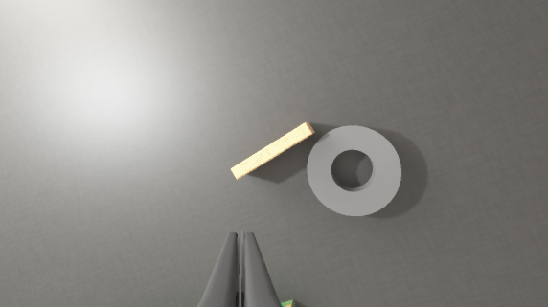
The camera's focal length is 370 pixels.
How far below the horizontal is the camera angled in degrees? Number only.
80
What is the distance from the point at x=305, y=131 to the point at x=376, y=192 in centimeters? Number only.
7
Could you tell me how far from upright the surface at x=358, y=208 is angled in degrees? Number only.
90
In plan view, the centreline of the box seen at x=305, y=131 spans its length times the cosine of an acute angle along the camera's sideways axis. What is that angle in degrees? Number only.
32
